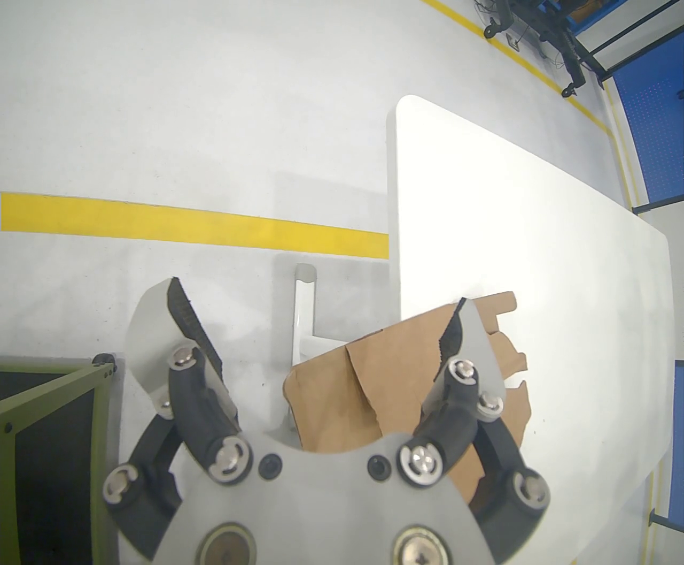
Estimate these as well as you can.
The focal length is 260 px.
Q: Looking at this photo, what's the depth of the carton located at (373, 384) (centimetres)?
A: about 18.1 centimetres
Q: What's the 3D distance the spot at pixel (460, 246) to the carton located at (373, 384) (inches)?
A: about 6.2 inches
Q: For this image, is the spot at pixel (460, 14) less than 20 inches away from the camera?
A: no
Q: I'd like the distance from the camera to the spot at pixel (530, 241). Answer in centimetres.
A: about 29.8 centimetres
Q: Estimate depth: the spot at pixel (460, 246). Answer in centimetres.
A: about 24.5 centimetres
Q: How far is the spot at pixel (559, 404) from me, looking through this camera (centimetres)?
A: about 29.8 centimetres
